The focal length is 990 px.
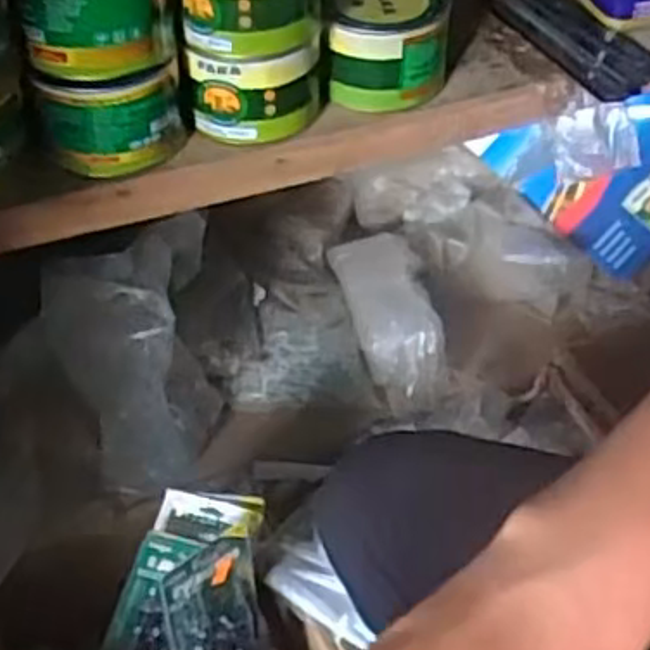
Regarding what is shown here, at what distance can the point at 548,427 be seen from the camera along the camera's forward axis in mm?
1018

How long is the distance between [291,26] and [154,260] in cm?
28.2

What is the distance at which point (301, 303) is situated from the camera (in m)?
1.018

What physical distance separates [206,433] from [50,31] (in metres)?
0.451

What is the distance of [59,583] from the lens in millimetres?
923

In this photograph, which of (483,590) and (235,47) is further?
(235,47)

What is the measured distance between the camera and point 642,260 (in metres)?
1.082

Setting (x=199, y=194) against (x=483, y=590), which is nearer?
(x=483, y=590)

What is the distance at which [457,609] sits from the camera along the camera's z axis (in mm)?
300

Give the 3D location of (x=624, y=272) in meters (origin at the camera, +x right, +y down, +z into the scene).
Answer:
(0.326, -0.059, 1.085)

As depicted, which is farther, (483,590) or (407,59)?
(407,59)

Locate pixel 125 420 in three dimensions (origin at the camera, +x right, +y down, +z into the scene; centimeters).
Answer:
(-17.4, 8.2, 86.7)

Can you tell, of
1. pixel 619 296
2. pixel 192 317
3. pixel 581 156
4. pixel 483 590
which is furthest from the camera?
pixel 619 296

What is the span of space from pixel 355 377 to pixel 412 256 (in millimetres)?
142

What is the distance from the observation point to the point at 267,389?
0.980 metres

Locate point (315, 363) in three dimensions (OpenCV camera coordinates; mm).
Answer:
(-10, 37, 993)

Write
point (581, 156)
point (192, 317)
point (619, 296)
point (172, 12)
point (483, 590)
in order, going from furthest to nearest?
1. point (619, 296)
2. point (192, 317)
3. point (581, 156)
4. point (172, 12)
5. point (483, 590)

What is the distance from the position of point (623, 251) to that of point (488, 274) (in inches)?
5.72

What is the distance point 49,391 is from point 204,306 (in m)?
0.167

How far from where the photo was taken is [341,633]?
2.660 feet

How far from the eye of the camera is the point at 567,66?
2.598 ft

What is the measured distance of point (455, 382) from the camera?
991 mm

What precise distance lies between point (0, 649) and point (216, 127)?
0.543 metres
